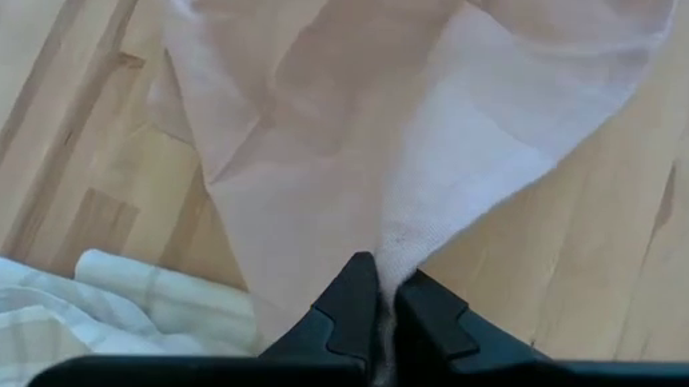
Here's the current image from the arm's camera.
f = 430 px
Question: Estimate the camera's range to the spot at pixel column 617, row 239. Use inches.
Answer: 10 in.

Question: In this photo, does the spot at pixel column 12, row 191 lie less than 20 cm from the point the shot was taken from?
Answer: No.

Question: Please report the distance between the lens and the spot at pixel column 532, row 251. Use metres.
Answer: 0.26 m.

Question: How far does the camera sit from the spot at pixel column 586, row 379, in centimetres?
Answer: 3 cm.

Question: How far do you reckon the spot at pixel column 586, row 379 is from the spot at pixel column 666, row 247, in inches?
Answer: 11 in.

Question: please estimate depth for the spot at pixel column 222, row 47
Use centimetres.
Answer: 28 cm.

